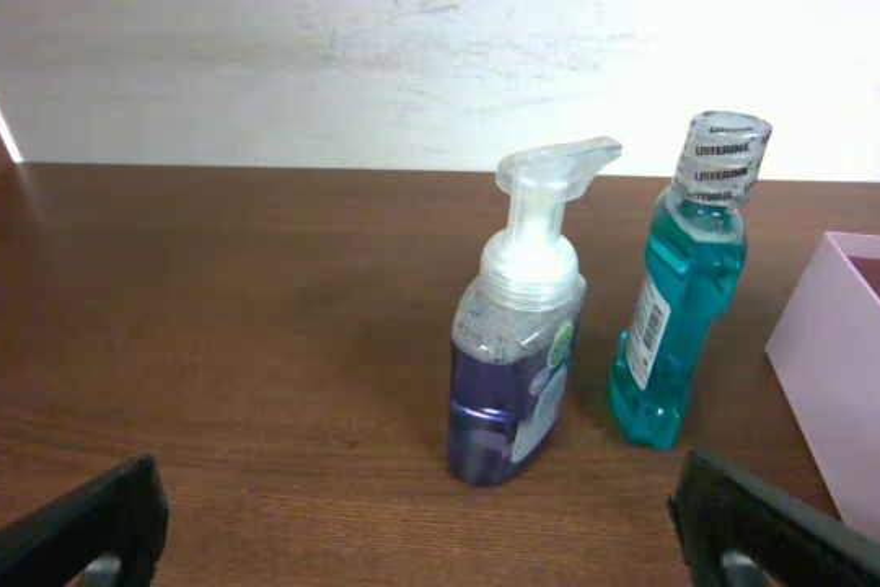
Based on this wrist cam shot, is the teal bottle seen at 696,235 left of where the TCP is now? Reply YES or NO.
NO
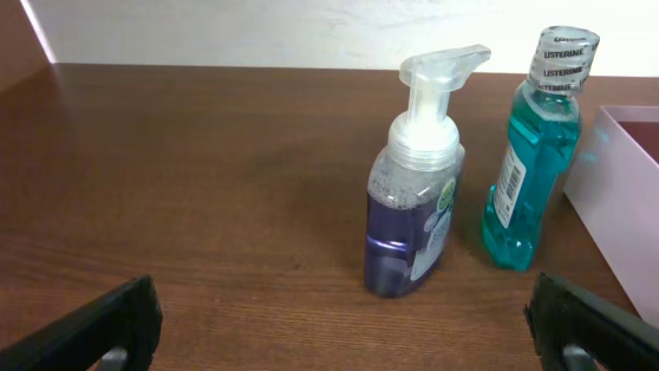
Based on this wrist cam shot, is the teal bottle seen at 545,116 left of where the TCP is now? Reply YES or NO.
NO
